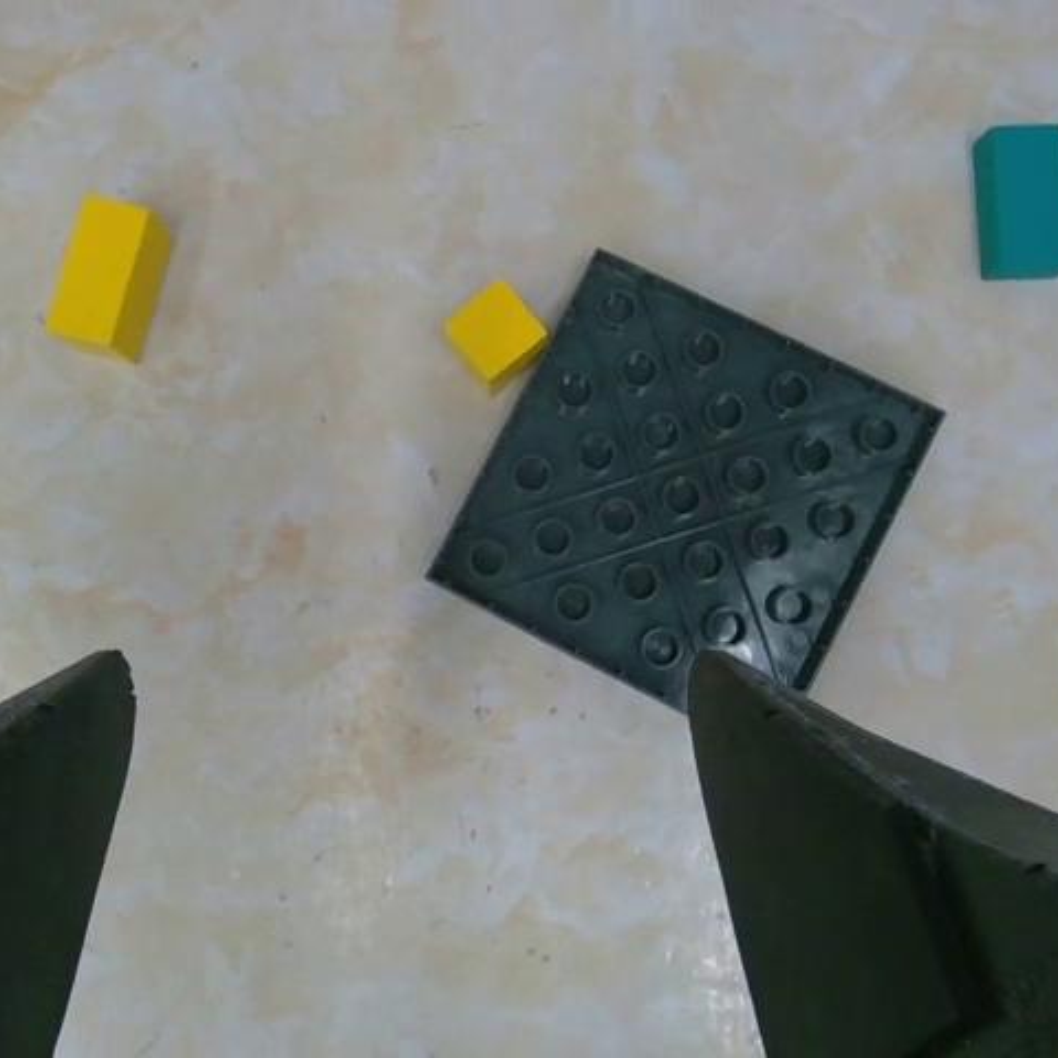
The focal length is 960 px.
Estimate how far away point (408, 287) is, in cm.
34.2
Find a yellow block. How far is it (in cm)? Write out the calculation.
Pixel: (120, 252)
Opposite edges: (90, 347), (132, 205)
Size in pixels = √((132 − 90)² + (347 − 205)²) = 148 px
True size ≈ 5.1 cm
Distance = focal length × true size / size in pixels = 960 × 5.1 / 148 = 33.1 cm
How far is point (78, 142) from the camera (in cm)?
35.6
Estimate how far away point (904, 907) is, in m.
0.082
